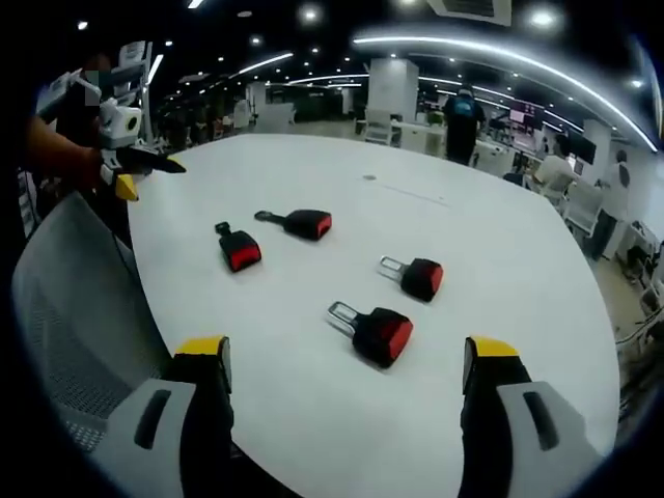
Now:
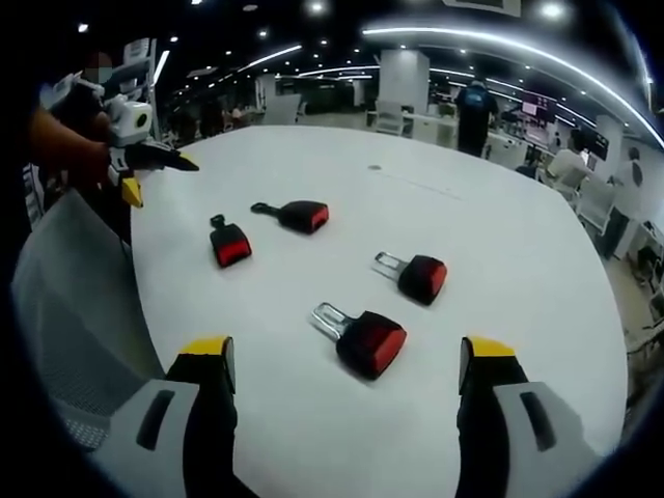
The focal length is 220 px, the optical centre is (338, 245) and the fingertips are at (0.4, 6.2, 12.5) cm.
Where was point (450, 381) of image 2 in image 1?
[454, 380]
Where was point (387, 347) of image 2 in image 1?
[398, 337]
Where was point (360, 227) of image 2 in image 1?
[361, 234]
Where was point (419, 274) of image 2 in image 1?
[420, 275]
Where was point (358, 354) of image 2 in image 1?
[374, 344]
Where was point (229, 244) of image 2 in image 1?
[240, 250]
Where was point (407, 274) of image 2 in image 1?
[408, 275]
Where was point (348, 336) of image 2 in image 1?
[362, 330]
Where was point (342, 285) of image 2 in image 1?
[350, 286]
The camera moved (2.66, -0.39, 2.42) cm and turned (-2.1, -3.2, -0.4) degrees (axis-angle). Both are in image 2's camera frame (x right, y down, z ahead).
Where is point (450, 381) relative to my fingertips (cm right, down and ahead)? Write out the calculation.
Match in image 1: (454, 380)
Lens distortion: too large to triangulate
Depth by eye ≈ 15.4 cm
Right of the camera ≈ 10.3 cm
Down from the camera ≈ 12.5 cm
From the fingertips = (right, down, depth) − fingertips = (10.3, 12.5, 15.4) − (0.4, 6.2, 12.5) = (9.9, 6.3, 2.9) cm
Between the fingers? no
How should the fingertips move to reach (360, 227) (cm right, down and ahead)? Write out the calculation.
Match in image 1: (361, 234)
Lens distortion: small
Without the rotation = (361, 234) rotated by (2.1, 3.2, 0.4) degrees = (374, 226)
Parallax in x = 374 − 360 = 14 px
Pixels from centre = 374 − 338 = 36 px
Depth = (focal length × move right − pixels from centre × move ahead) / parallax = (220 × 2.66 − 36 × 2.42) / 14 = (585.2 − 87.12) / 14 = 498.08 / 14 = 35.6 cm
Right of the camera = (x − centre x) × depth / focal length = (360 − 338) × 35.6 / 220 = 3.6 cm
Down from the camera = (y − centre y) × depth / focal length = (227 − 245) × 35.6 / 220 = -2.9 cm
From the fingertips = (right, down, depth) − fingertips = (3.6, -2.9, 35.6) − (0.4, 6.2, 12.5) = (3.2, -9.1, 23.1) cm
Between the fingers? no
